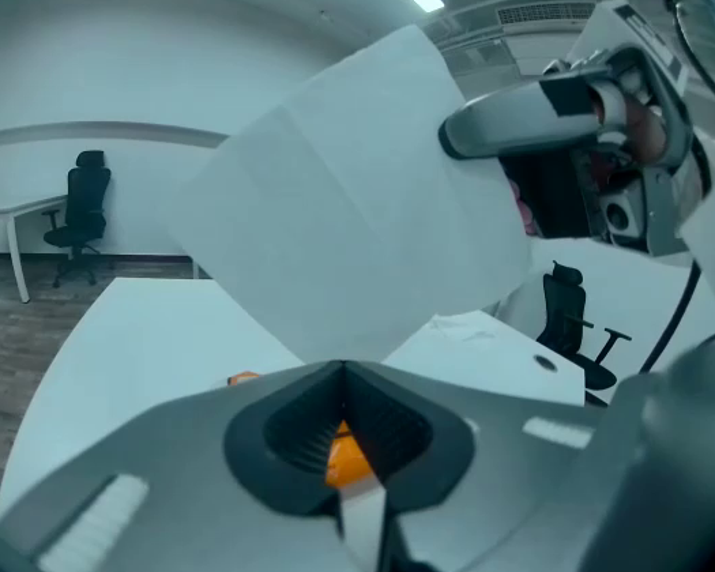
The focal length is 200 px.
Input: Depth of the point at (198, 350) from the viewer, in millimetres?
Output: 201 mm.
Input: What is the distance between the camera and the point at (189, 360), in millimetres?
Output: 185 mm.
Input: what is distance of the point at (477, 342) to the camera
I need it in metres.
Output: 0.376 m.
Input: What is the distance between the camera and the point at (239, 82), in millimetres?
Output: 1151 mm.
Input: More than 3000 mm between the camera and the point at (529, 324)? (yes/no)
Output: No.
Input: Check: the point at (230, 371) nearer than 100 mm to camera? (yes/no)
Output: No.
